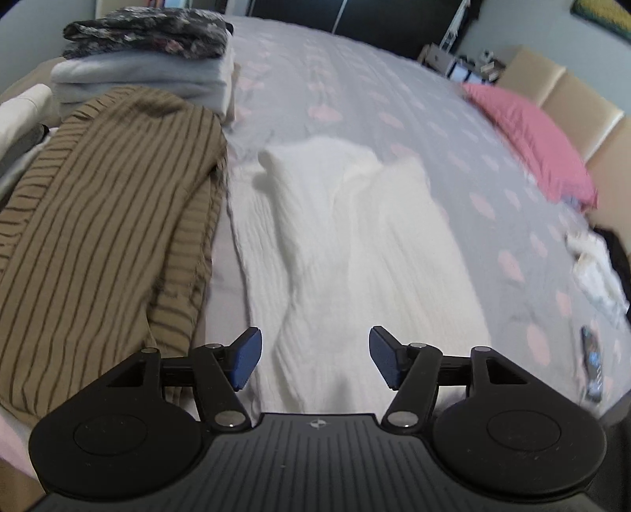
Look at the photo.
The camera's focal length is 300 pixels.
Of the two, pixel (415, 249) and pixel (532, 79), which one is farther back? Answer: Pixel (532, 79).
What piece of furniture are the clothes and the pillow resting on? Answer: A bed
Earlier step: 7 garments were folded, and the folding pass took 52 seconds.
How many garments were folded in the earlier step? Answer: In the earlier step, 7 garments were folded.
What depth would a depth sensor at the camera report for the white ribbed garment at (355, 244)? No need to be exact. Answer: 11 inches.
depth check: the pink pillow at (532, 138) beyond the brown striped garment at (103, 236)? Write 1 for yes and 0 for no. Answer: 1
Order pixel (389, 262) and pixel (168, 152) by distance to the camera: which is closest? Answer: Pixel (168, 152).
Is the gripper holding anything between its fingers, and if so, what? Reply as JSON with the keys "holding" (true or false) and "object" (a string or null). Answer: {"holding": false, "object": null}
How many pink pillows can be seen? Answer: One pink pillow
